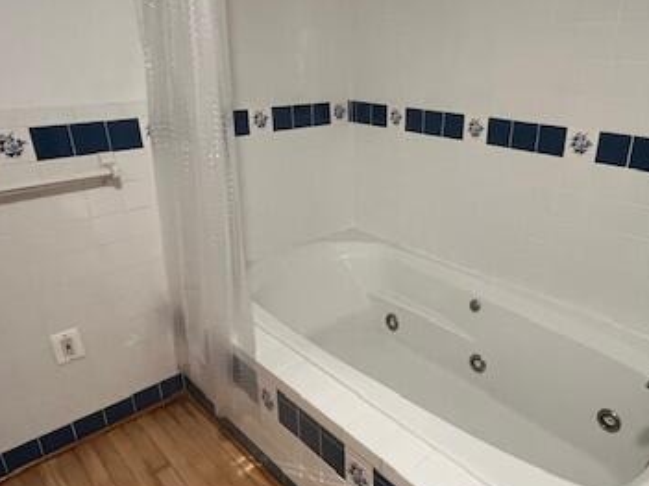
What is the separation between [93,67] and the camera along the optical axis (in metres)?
1.42

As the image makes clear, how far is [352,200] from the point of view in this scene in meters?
2.16

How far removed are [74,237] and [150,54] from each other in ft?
1.84

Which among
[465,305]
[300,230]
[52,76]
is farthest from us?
[300,230]

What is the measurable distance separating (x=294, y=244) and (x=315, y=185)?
0.86ft

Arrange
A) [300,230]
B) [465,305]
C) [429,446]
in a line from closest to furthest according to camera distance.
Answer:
1. [429,446]
2. [465,305]
3. [300,230]

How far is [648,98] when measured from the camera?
1142mm

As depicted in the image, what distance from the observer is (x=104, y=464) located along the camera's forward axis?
1605mm

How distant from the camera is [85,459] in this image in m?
1.63

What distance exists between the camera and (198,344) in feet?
5.17

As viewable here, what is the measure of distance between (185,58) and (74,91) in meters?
0.33

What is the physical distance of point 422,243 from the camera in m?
1.90

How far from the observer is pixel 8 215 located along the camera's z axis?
139 centimetres

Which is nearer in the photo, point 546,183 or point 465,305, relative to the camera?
point 546,183

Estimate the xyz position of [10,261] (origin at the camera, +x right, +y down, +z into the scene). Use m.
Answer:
(-0.81, 0.05, 1.43)

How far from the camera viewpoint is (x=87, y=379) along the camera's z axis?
166cm

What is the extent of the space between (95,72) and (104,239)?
0.47m

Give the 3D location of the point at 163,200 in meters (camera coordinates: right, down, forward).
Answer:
(-0.47, -0.13, 1.57)

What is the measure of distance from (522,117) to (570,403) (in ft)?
2.96

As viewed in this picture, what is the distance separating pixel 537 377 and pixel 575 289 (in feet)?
1.03

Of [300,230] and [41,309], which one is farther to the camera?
[300,230]

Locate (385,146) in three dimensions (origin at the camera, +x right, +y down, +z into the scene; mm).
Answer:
(261, -386, 1922)
